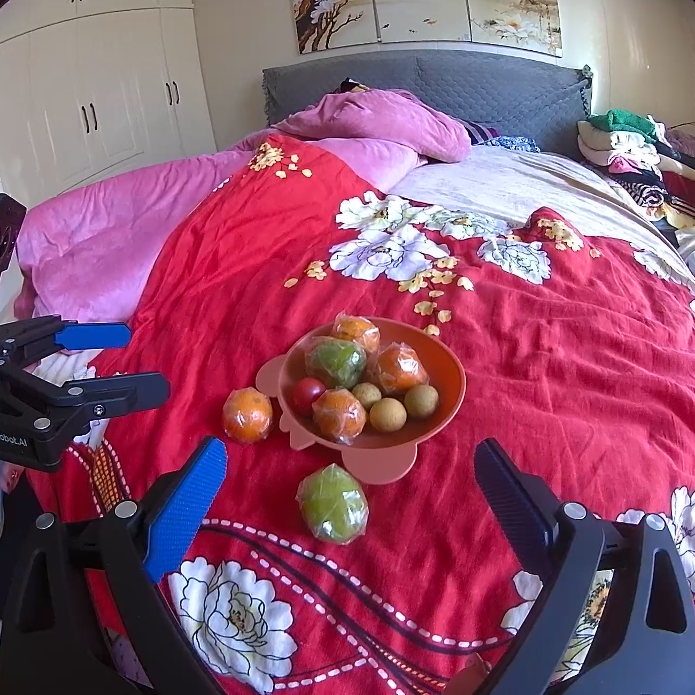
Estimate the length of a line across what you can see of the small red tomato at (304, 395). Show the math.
Actual span ≈ 3.0 cm
Opposite edges: (296, 411), (315, 378)
Span in pixels = √((315 - 296)² + (411 - 378)²) = 38 px
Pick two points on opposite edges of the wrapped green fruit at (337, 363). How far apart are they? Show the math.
Actual span ≈ 4.9 cm
Opposite edges: (304, 357), (365, 369)
Span in pixels = √((365 - 304)² + (369 - 357)²) = 62 px
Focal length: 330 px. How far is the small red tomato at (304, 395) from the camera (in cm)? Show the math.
Distance = focal length · actual span / span in pixels = 330 · 3.0 / 38 = 26.1 cm
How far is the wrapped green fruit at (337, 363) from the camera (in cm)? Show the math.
Distance = focal length · actual span / span in pixels = 330 · 4.9 / 62 = 26.1 cm
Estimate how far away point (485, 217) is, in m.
0.518
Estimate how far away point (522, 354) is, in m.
0.264
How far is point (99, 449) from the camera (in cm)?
23.2
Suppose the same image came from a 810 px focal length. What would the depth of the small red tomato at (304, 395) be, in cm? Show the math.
Distance = focal length · actual span / span in pixels = 810 · 3.0 / 38 = 63.9 cm
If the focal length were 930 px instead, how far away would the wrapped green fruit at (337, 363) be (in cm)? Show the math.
Distance = focal length · actual span / span in pixels = 930 · 4.9 / 62 = 73.5 cm
